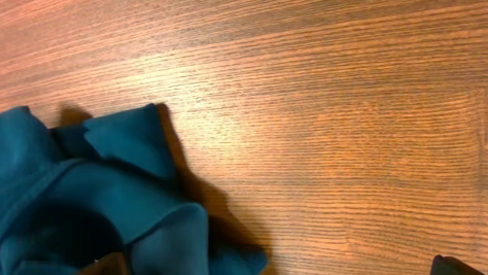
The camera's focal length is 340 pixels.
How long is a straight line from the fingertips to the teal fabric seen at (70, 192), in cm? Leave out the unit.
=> 21
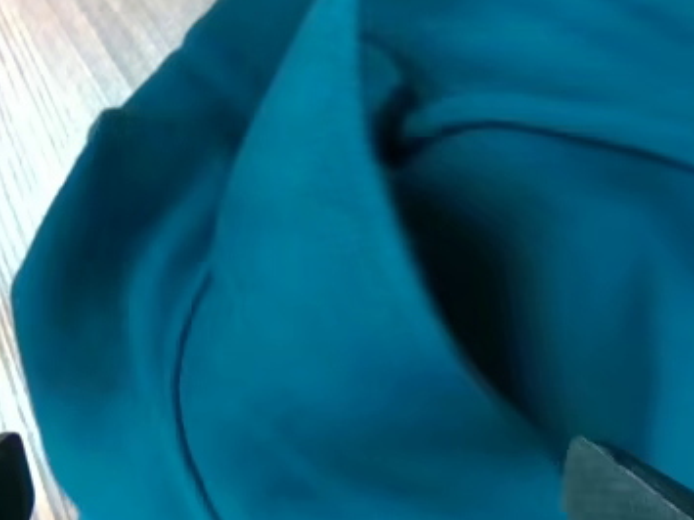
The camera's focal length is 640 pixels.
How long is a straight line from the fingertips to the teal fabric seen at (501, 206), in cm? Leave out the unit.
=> 10
